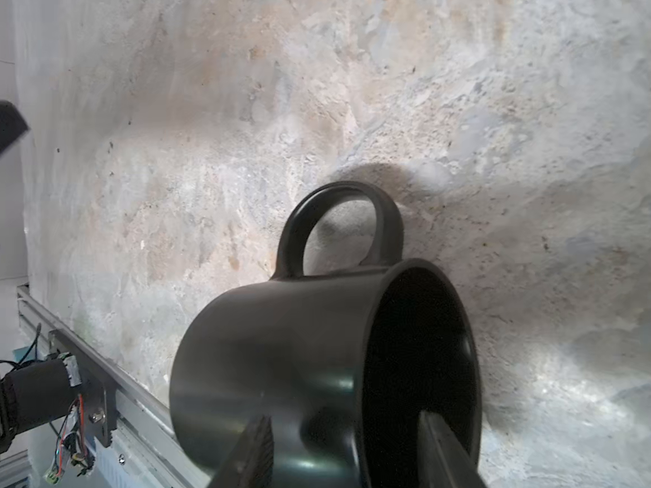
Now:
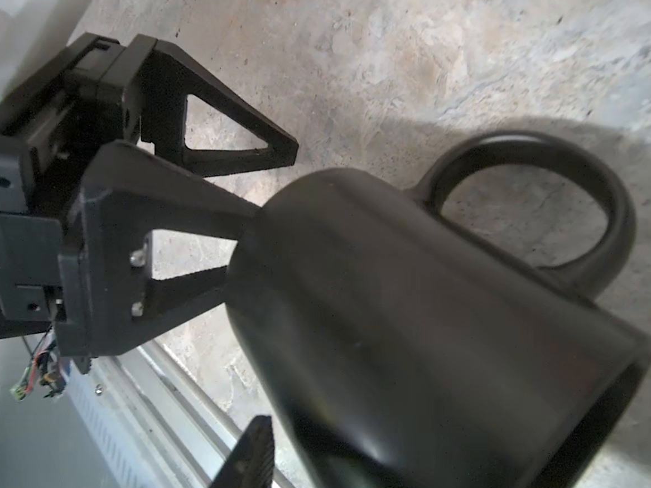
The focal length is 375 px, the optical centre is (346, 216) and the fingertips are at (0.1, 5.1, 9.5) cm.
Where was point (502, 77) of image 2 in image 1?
[382, 123]
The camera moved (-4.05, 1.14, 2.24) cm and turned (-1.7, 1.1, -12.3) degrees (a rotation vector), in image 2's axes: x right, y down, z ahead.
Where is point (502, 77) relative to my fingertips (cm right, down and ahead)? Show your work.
Match in image 1: (382, 123)
Lens distortion: small
Without the rotation = (382, 123) rotated by (1.7, -1.1, 12.3) degrees = (395, 121)
Shift in x = 395 − 502 = -107 px
Pixels from centre = 395 − 346 = 49 px
Depth = (focal length × move right − pixels from centre × move ahead) / shift = (375 × (-4.05) − 49 × 2.24) / (-107) = (-1518.75 − 109.76) / (-107) = -1628.51 / (-107) = 15.2 cm
Right of the camera ≈ 6.4 cm
Down from the camera ≈ -5.3 cm
Offset = (right, down, depth) − fingertips = (6.4, -5.3, 15.2) − (0.1, 5.1, 9.5) = (6.3, -10.4, 5.7) cm
Would closing now pinch that exact spot? no
